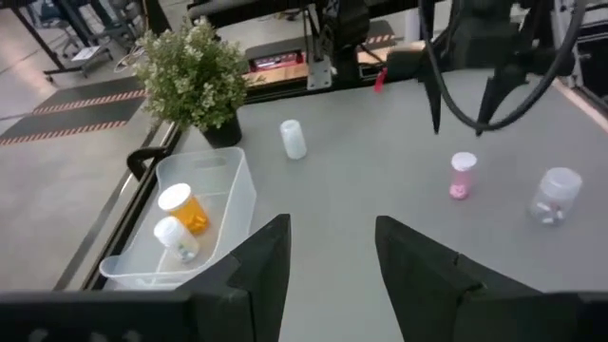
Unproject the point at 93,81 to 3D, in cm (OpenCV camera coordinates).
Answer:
(-232.9, -101.2, 332.6)

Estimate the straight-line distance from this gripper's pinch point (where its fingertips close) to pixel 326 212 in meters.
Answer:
0.32

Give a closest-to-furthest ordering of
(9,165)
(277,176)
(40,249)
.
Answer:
(277,176)
(40,249)
(9,165)

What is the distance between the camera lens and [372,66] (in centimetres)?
64.4

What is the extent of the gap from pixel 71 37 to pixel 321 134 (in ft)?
14.40

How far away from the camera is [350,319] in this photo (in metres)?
0.32

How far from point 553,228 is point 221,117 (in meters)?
0.45

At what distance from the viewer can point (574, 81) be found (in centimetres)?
50.2

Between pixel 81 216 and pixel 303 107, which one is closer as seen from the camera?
pixel 303 107

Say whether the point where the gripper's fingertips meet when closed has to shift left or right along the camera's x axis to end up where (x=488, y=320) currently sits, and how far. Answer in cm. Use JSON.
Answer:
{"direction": "right", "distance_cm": 2.0}

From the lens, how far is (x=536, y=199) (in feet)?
1.11

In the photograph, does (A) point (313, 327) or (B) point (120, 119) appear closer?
(A) point (313, 327)

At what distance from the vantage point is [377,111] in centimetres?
56.2

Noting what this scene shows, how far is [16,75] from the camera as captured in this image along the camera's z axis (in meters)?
3.93

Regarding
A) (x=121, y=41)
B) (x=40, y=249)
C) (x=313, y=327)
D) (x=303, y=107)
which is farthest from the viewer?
(x=121, y=41)

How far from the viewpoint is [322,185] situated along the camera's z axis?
46.2 centimetres

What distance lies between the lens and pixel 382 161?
47.0 cm

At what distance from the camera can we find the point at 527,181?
0.39 meters

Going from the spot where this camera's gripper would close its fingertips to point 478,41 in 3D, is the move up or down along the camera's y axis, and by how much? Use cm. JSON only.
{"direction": "up", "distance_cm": 13.9}

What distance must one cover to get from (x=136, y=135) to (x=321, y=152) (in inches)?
89.22

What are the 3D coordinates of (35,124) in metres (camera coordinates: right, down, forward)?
(-2.529, -0.457, 2.837)

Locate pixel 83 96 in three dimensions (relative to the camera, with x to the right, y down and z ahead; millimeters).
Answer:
(-2263, -784, 3080)

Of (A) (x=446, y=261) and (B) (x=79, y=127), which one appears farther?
(B) (x=79, y=127)

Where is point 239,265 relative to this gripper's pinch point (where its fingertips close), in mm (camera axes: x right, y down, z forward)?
(-25, 1, -41)

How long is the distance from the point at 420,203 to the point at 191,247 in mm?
306

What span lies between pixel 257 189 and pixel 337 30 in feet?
1.02

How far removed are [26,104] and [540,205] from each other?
174.36 inches
